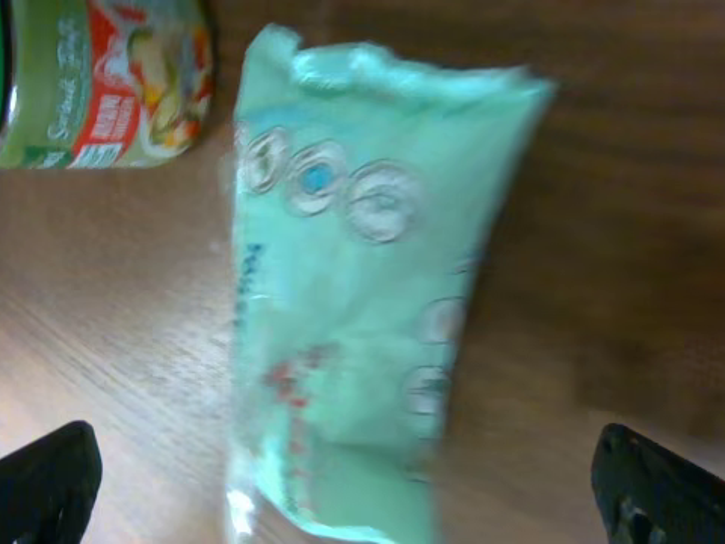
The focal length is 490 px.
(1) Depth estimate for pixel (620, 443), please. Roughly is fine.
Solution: 9cm.
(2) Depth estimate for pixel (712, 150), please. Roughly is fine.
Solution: 9cm.
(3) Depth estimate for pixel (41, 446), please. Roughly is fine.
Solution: 8cm.
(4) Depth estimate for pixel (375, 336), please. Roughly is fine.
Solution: 10cm.
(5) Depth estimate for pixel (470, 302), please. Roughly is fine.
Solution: 13cm.
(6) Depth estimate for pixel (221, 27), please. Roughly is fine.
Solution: 15cm.
